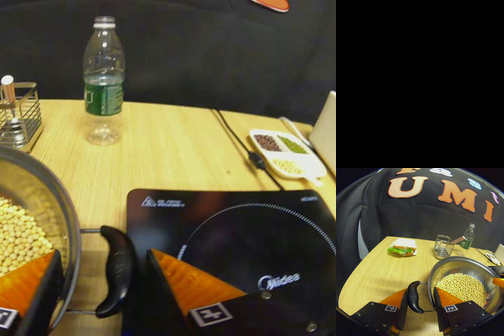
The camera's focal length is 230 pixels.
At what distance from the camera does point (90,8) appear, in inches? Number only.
14.4
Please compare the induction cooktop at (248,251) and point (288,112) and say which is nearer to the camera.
induction cooktop at (248,251)
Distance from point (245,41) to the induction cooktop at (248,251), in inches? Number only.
21.8
